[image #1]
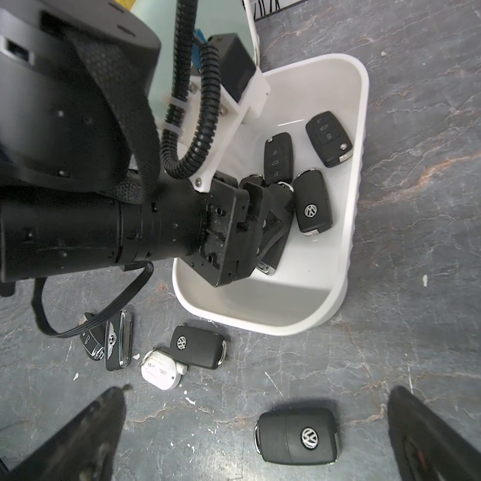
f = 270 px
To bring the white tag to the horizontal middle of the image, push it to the right.
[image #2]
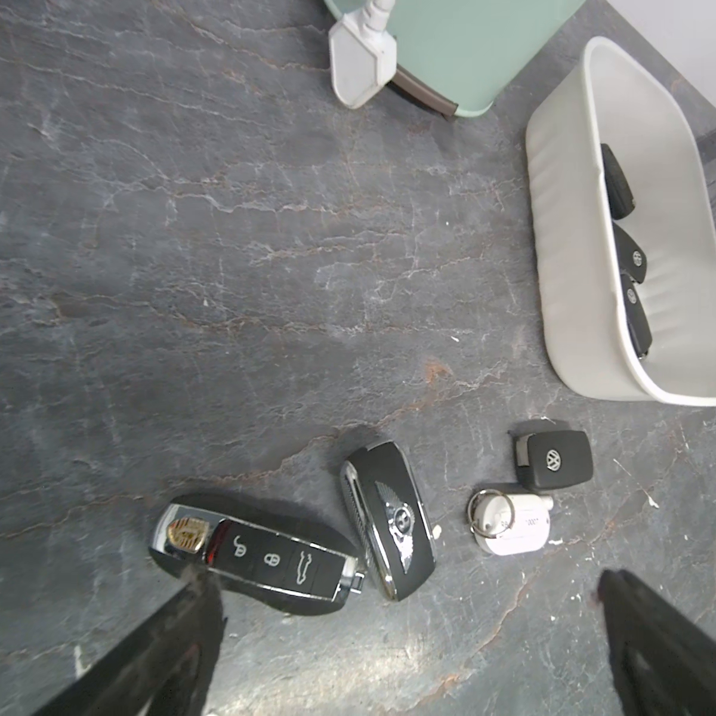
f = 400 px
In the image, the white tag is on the right.
